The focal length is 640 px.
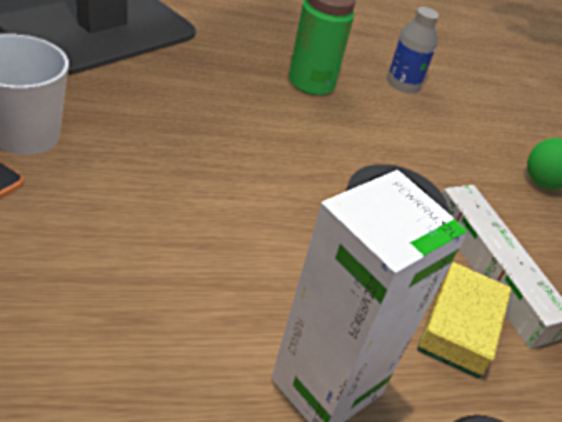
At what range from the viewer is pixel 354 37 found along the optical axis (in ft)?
3.324

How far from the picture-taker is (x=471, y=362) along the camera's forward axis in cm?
56.1

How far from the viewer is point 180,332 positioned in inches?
21.99

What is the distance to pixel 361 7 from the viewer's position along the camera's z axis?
1.095 m

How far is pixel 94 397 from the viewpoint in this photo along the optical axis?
0.502 metres

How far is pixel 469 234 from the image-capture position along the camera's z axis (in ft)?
2.220

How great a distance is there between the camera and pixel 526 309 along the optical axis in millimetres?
605

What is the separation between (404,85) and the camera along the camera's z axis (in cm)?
91.5

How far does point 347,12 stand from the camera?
0.797 m
